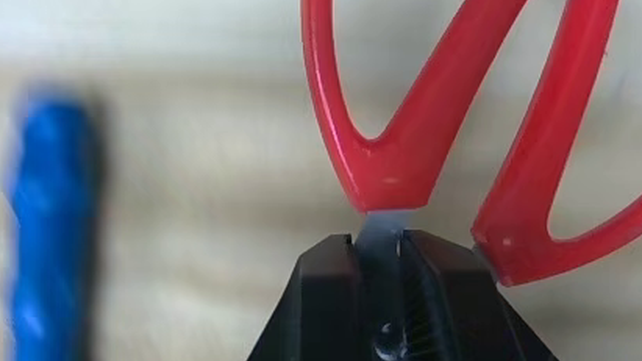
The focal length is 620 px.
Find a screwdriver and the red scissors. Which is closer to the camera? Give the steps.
Screwdriver: at (52, 191), depth ≈ 16.6 cm
Red scissors: at (388, 172), depth ≈ 9.2 cm
Comparison: 9.2 < 16.6
Answer: red scissors
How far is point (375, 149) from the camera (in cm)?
9.3
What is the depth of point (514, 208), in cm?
9.5
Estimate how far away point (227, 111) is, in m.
0.19
